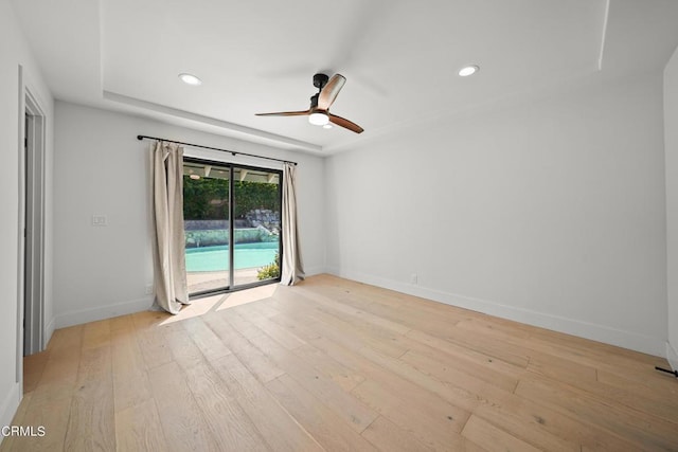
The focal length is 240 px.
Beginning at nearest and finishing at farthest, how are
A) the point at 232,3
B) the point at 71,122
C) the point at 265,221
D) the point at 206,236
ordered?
1. the point at 232,3
2. the point at 71,122
3. the point at 206,236
4. the point at 265,221

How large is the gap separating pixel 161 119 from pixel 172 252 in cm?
168

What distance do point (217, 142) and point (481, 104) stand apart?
3511 mm

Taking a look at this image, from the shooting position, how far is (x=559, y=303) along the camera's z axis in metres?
2.53

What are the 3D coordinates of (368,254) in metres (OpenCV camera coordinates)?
(0.52, 0.51, 4.35)

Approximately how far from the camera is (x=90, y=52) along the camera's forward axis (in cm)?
184

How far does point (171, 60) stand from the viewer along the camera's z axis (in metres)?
2.06

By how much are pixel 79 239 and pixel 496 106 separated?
489 cm

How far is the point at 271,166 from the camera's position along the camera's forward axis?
4238 mm

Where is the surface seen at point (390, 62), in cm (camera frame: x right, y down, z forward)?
(44, -140, 210)

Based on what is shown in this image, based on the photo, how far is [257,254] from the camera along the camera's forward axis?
14.4ft

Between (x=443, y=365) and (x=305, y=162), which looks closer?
(x=443, y=365)

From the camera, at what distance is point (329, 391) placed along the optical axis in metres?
1.67

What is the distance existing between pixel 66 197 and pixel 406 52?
12.0 ft

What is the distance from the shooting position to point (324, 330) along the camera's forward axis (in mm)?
2562

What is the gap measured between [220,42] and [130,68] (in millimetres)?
988

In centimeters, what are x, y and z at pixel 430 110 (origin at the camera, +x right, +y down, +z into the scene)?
(114, -144, 305)

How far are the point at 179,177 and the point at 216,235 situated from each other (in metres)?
0.99

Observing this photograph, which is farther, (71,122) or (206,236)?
(206,236)

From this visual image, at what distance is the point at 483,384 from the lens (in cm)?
174

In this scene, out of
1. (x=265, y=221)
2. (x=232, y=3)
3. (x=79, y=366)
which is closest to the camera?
(x=232, y=3)

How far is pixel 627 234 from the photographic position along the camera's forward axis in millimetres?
2211
